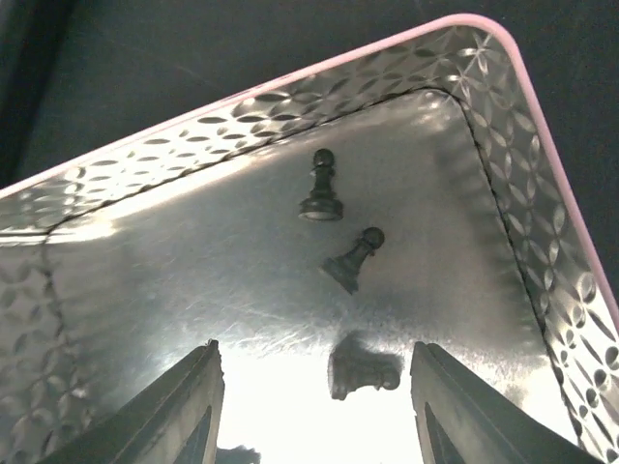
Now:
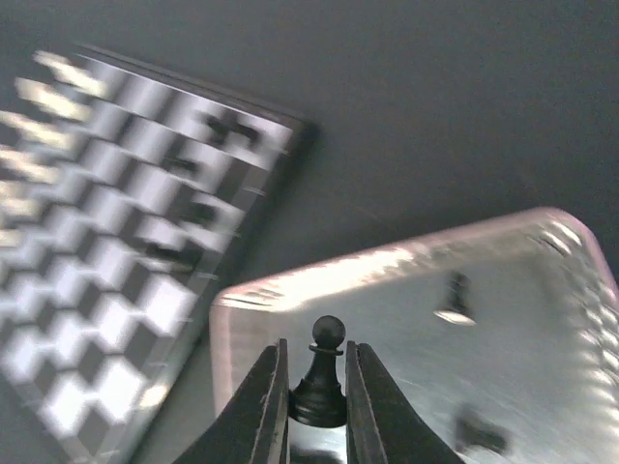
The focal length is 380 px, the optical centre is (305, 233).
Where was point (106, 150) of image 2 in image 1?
out of view
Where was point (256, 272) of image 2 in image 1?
hidden
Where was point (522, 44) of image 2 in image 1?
out of view
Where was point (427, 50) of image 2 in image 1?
out of view
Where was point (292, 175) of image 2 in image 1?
[63, 18]
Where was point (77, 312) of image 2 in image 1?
out of view
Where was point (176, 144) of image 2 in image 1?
out of view
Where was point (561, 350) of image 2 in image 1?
[462, 243]
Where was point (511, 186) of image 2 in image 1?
[394, 10]
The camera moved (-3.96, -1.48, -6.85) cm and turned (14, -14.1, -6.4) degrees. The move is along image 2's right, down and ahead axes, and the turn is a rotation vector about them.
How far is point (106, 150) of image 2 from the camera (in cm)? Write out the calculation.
In image 1: out of view, so can't triangulate
Depth ~ 30.9 cm
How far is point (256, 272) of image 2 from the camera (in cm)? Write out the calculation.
In image 1: hidden, so can't triangulate
Depth ~ 24.8 cm
